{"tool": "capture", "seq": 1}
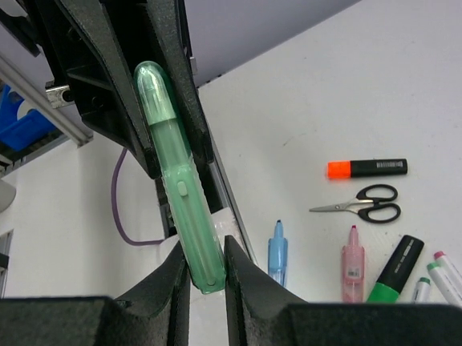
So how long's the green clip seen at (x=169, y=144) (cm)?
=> 8.2 centimetres.
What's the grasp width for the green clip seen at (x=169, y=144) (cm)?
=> 1.2 centimetres.
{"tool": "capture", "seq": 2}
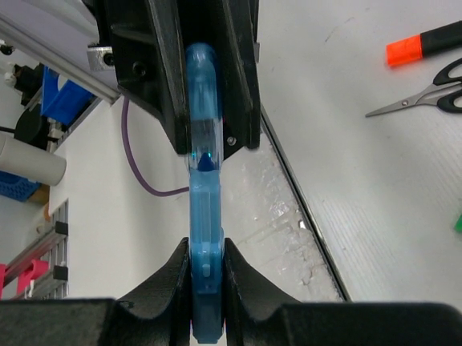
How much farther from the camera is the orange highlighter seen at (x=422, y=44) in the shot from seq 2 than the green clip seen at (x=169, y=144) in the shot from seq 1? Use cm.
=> 21.4 centimetres.
